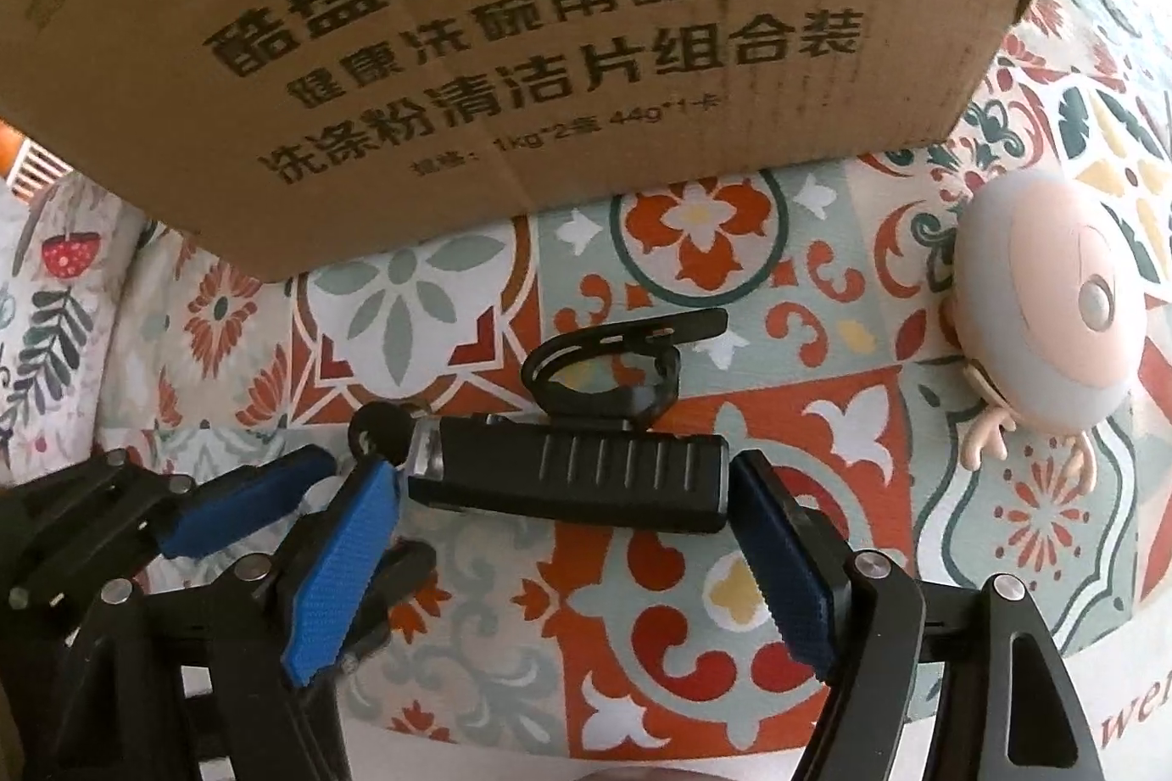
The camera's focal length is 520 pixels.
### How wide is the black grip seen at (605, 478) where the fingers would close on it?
0.8in

